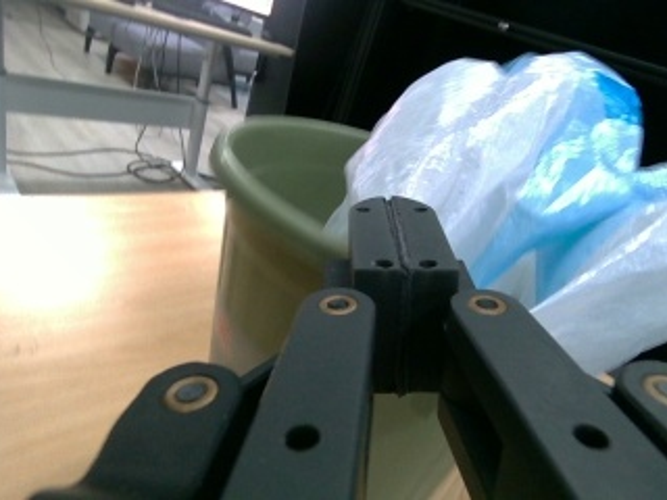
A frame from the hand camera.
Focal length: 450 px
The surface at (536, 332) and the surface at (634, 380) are 1.5 centimeters apart.
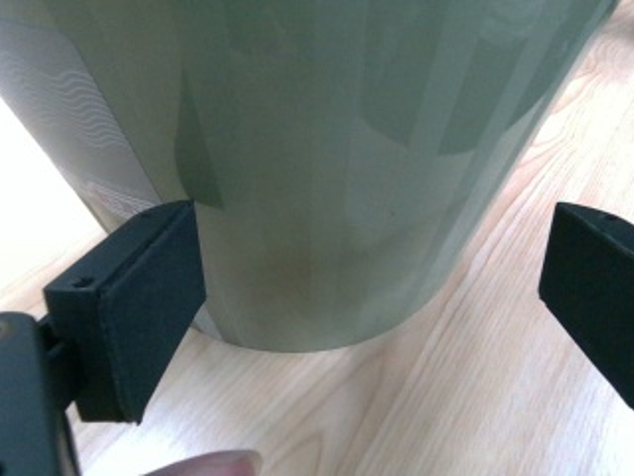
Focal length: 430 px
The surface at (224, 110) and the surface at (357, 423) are 11.9 centimeters apart.
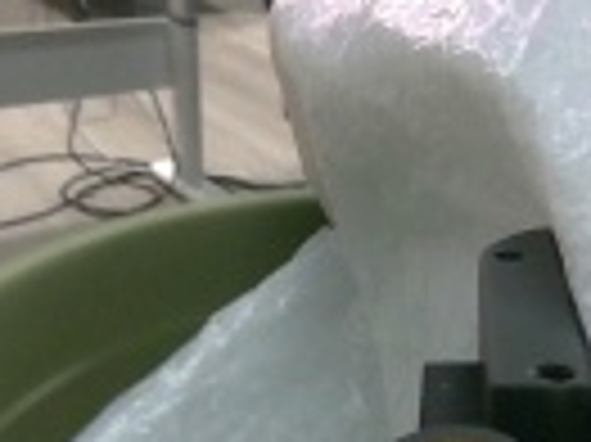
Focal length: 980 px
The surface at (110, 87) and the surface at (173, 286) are 191.4 centimeters apart.
